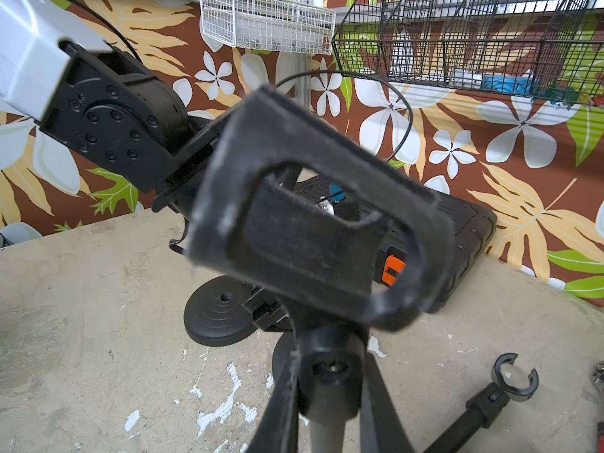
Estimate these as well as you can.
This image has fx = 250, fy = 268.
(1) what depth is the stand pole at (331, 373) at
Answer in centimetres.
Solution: 7.1 cm
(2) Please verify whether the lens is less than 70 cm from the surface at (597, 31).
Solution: yes
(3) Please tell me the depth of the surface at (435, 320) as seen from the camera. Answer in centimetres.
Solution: 35.8 cm
